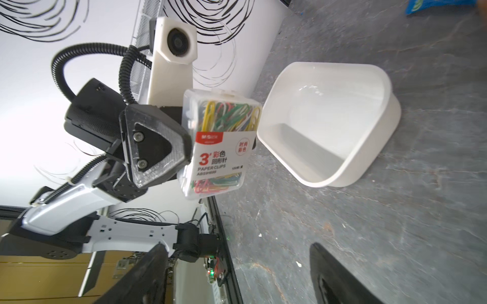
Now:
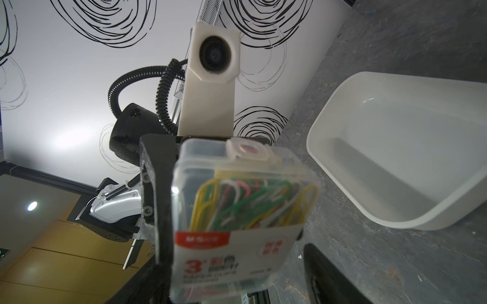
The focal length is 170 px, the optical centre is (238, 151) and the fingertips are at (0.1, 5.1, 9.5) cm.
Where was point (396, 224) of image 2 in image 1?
[321, 183]
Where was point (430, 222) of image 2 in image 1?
[343, 175]
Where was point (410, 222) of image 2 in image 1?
[330, 178]
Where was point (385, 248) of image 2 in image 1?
[321, 208]
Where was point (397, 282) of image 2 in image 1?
[329, 233]
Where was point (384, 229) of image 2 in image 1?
[319, 193]
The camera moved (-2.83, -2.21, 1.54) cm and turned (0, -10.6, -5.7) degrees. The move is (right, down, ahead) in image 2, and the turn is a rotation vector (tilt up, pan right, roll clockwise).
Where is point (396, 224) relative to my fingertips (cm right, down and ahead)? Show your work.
Match in image 1: (321, 183)
Lens distortion: small
With the camera's turn undone = (321, 183) rotated by (0, 10.6, 5.7) degrees = (360, 197)
Disparity in x = 360 - 396 = -36 px
Pixels from centre = 360 - 238 = 122 px
Depth = (focal length * move right - pixels from centre * move ahead) / disparity = (170 * (-2.83) - 122 * 1.54) / (-36) = (-481.1 - 187.88) / (-36) = -668.98 / (-36) = 18.6 cm
Right of the camera ~ 17.3 cm
Down from the camera ~ 7.5 cm
Offset = (right, down, depth) - fingertips = (17.3, 7.5, 18.6) - (0.1, 5.1, 9.5) = (17.2, 2.4, 9.1) cm
Would closing now pinch that exact spot? no
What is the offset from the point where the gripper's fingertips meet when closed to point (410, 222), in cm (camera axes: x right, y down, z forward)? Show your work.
Match in image 1: (330, 178)
Lens distortion: small
With the camera's turn undone = (330, 178) rotated by (0, 10.6, 5.7) degrees = (372, 193)
Disparity in x = 372 - 410 = -38 px
Pixels from centre = 372 - 238 = 134 px
Depth = (focal length * move right - pixels from centre * move ahead) / disparity = (170 * (-2.83) - 134 * 1.54) / (-38) = (-481.1 - 206.36) / (-38) = -687.46 / (-38) = 18.1 cm
Right of the camera ~ 18.4 cm
Down from the camera ~ 7.1 cm
Offset = (right, down, depth) - fingertips = (18.4, 7.1, 18.1) - (0.1, 5.1, 9.5) = (18.3, 2.0, 8.6) cm
Would closing now pinch that exact spot? no
